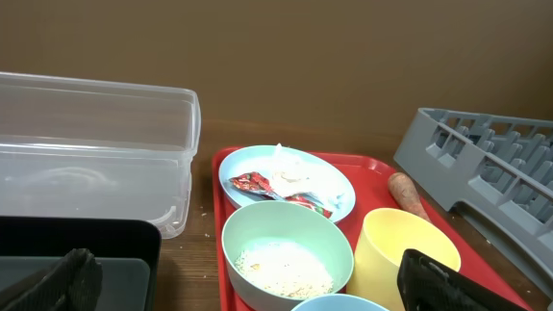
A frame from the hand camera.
[request] How far must the arm move sideways so the gripper is aligned with the green bowl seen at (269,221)?
[reply] Right: 0.02 metres.
[request] how much further forward from the gripper tips to the green bowl
[reply] 0.19 metres.
[request] What is the current distance between the fingertips and the pale blue plate seen at (247,160)?
[reply] 0.37 metres.
